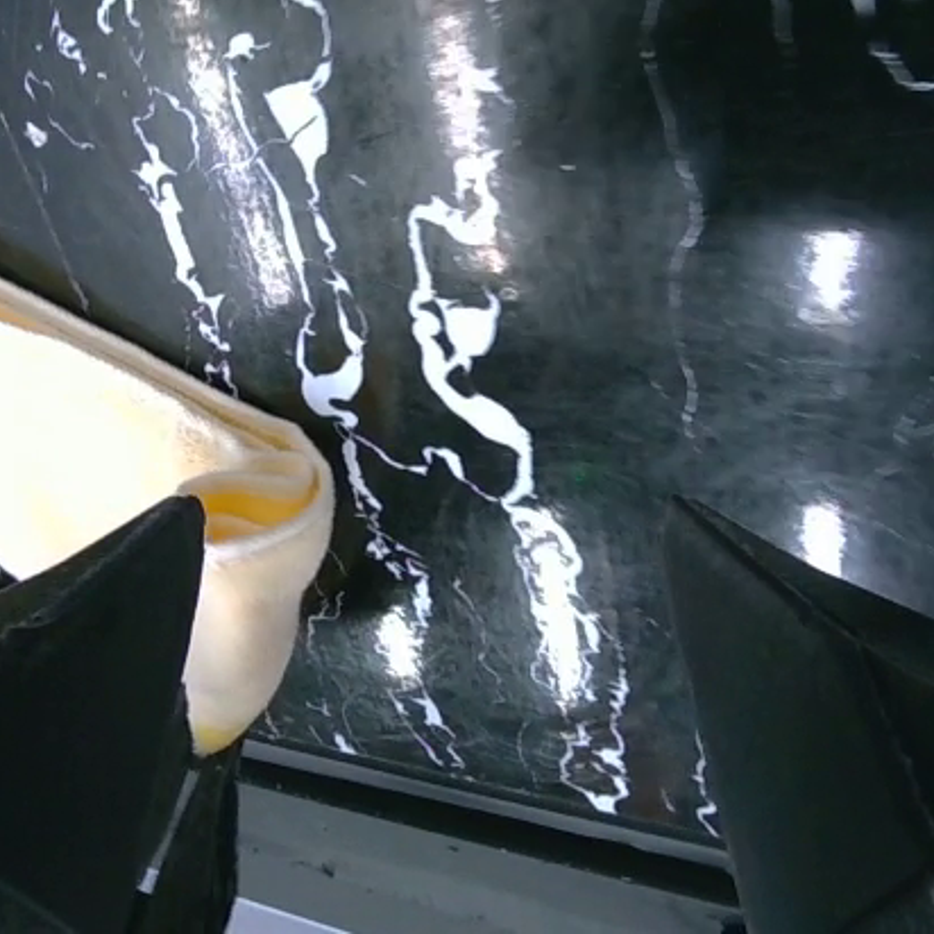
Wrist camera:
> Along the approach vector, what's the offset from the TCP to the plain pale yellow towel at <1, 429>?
For the fingertips to be even with the plain pale yellow towel at <1, 429>, the arm must advance 101 mm.
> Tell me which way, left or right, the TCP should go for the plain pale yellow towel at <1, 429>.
To grasp the plain pale yellow towel at <1, 429>, the jaws have to slide left.
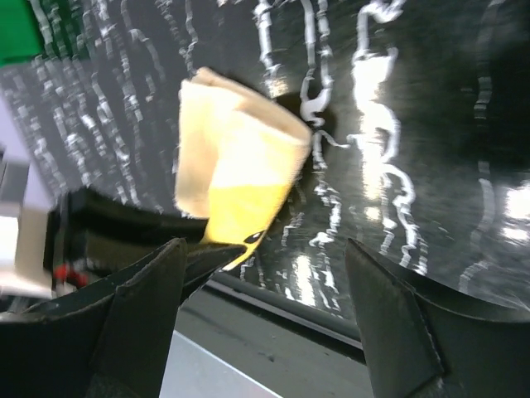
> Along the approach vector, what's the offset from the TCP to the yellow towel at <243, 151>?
For the fingertips to be even with the yellow towel at <243, 151>, the arm must advance 83 mm.
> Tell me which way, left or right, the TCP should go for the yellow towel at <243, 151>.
To grasp the yellow towel at <243, 151>, the jaws have to slide left.
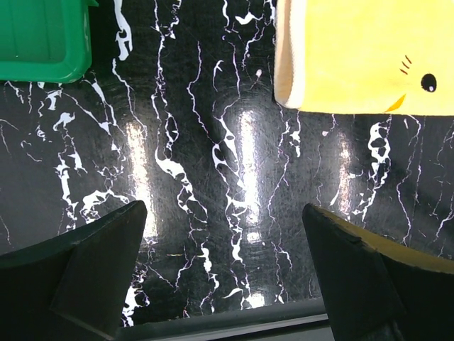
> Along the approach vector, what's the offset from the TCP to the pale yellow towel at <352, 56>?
For the fingertips to be even with the pale yellow towel at <352, 56>, the arm must advance 166 mm.
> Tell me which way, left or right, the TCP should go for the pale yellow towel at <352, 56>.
To grasp the pale yellow towel at <352, 56>, the jaws have to slide right.
